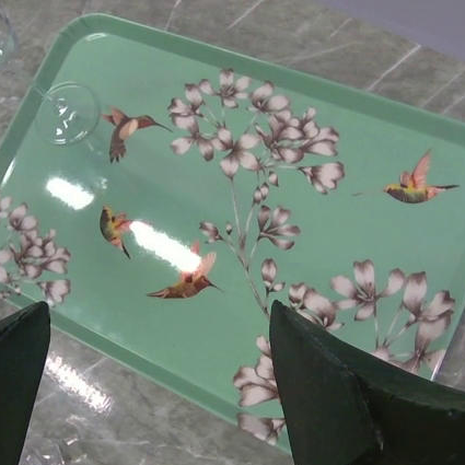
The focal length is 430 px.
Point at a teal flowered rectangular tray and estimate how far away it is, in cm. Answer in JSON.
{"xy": [343, 202], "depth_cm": 37.6}
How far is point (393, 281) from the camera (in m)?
0.357
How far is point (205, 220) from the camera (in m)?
0.398
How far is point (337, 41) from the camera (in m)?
0.408
